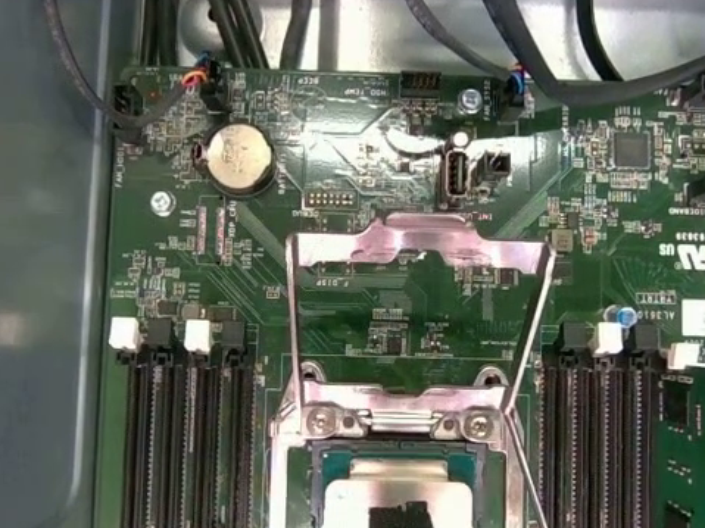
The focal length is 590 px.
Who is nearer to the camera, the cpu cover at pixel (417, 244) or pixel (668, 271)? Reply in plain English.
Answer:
Of the cpu cover at pixel (417, 244) and pixel (668, 271), the shallower in depth is the cpu cover at pixel (417, 244).
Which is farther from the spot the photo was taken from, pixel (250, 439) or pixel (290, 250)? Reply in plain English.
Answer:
As for pixel (250, 439) and pixel (290, 250), the farther away is pixel (250, 439).
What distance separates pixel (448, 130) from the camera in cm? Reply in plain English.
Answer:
Relative to the camera, pixel (448, 130) sits at a depth of 18.5 cm.
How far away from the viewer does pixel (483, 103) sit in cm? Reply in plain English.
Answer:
In this image, the depth of pixel (483, 103) is roughly 18.6 cm.
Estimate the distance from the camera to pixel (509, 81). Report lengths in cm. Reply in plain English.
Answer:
From the lens, pixel (509, 81) is about 16.7 cm away.
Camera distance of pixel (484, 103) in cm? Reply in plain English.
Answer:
The camera's distance to pixel (484, 103) comes out to 18.6 cm.
